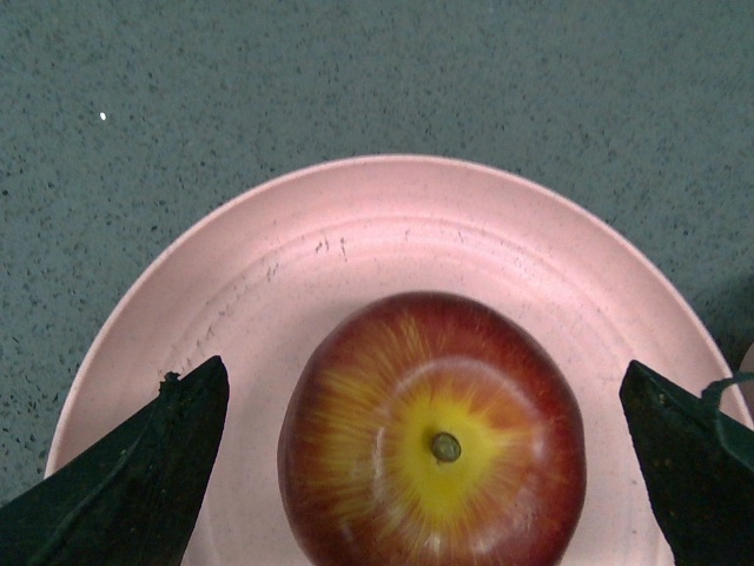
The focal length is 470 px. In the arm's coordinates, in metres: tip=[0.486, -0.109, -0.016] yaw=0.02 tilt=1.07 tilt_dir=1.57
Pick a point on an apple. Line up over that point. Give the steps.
Apple: at (430, 447)
Spot straight below the gripper: (423, 375)
Gap right in the image ≈ 0.002 m
Gap up in the image ≈ -0.014 m
Image right, in the arm's axes = (cos(yaw), sin(yaw)) = (cos(0.02), sin(0.02)) = (1.000, 0.020)
Image up, in the arm's axes = (-sin(yaw), cos(yaw)) = (-0.020, 1.000)
Move = gap right × image right + gap up × image up = 0.002 × (1.000, 0.020) + (-0.014) × (-0.020, 1.000) = (0.002, -0.014) m
Target = tip + move = (0.486, -0.109) + (0.002, -0.014) = (0.488, -0.123) m
Distance to move = √(0.002² + (-0.014)²) = 0.014 m
Lined up before moving (within 0.02 m)? 0.014 < 0.02, so yes
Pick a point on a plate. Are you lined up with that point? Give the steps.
Plate: at (333, 236)
Spot straight below the gripper: (423, 375)
Gap right in the image ≈ -0.023 m
Gap up in the image ≈ 0.077 m
Image right, in the arm's axes = (cos(yaw), sin(yaw)) = (cos(0.02), sin(0.02)) = (1.000, 0.020)
Image up, in the arm's axes = (-sin(yaw), cos(yaw)) = (-0.020, 1.000)
Move = gap right × image right + gap up × image up = -0.023 × (1.000, 0.020) + 0.077 × (-0.020, 1.000) = (-0.025, 0.077) m
Target = tip + move = (0.486, -0.109) + (-0.025, 0.077) = (0.461, -0.032) m
Distance to move = √((-0.025)² + 0.077²) = 0.081 m
Lined up (within 0.02 m)? 0.081 ≥ 0.02, so no
